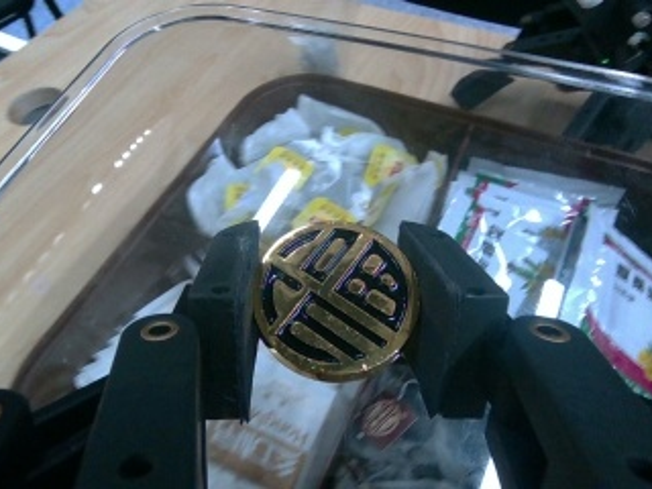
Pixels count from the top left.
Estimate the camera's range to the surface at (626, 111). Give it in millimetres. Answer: ~249 mm
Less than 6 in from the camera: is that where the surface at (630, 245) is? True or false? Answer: False
